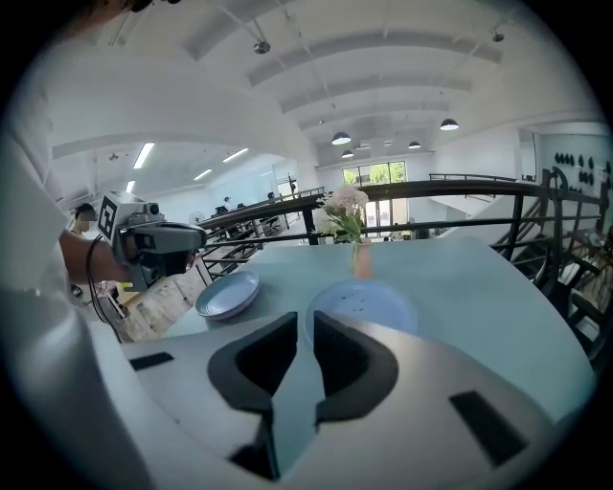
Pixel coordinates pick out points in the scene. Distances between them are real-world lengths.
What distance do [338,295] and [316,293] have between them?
77 millimetres

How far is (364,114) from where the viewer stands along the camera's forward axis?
3.694 m

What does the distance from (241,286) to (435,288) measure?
2.157ft

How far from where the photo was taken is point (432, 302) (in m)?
0.280

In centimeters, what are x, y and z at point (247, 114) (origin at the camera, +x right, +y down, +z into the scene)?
(-118.1, -261.1, 227.0)

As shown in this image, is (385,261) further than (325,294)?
Yes

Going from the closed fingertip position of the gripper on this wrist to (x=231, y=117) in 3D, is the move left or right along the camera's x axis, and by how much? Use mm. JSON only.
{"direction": "left", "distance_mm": 1313}

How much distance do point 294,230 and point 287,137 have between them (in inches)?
115.61

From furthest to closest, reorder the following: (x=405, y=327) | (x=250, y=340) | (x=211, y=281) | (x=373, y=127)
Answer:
(x=373, y=127)
(x=211, y=281)
(x=405, y=327)
(x=250, y=340)

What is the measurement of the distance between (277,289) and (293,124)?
18.077 ft

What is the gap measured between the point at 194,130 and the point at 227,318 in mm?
2399

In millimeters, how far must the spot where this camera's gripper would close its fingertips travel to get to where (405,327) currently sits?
278

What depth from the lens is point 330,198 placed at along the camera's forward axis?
0.365 metres

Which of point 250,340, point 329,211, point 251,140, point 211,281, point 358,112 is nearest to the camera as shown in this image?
point 250,340

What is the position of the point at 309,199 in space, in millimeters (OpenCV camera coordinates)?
(26, -235, 789)

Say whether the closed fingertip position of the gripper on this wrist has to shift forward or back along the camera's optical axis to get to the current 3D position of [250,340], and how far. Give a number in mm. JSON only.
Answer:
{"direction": "back", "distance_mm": 44}

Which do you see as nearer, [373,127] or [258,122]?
[258,122]

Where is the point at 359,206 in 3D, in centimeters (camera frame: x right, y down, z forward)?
(13.7, -8.8, 34.4)

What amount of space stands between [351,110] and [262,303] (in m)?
5.809

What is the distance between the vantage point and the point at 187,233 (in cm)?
16.3

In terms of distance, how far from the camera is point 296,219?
4612 mm

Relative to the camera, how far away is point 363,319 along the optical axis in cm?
30.1

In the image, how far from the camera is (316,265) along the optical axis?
590 mm

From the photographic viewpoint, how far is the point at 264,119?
2.794 meters

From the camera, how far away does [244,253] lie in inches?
113.67

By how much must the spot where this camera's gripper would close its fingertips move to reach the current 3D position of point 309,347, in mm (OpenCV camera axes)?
(17, 179, 165)

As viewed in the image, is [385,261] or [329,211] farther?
[385,261]
